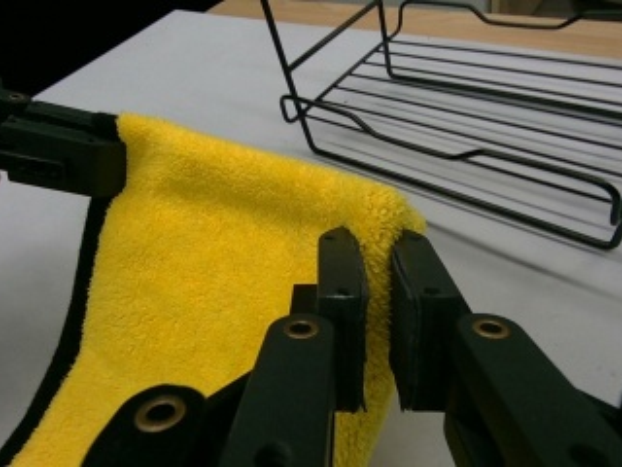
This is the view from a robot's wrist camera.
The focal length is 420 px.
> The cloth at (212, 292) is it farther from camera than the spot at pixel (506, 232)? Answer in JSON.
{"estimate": false}
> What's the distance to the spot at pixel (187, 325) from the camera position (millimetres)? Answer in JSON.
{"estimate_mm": 155}
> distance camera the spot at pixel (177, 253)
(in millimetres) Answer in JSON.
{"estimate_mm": 161}
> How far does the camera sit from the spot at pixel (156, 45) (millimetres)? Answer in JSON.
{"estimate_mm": 546}
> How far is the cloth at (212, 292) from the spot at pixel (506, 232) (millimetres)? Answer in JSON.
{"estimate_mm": 157}
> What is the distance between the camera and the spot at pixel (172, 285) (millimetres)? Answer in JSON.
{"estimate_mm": 161}
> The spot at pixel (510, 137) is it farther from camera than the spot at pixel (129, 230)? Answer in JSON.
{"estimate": true}
